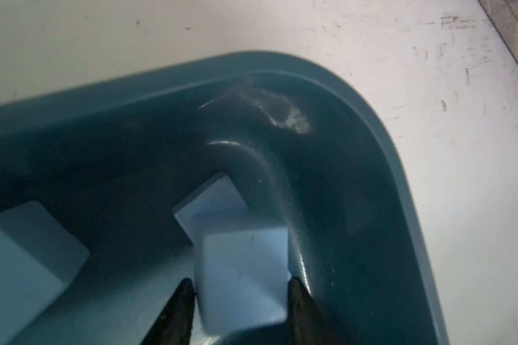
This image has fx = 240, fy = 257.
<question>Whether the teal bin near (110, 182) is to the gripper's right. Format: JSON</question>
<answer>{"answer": false}</answer>
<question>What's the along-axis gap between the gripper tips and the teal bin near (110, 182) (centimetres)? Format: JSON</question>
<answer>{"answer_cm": 2.6}</answer>
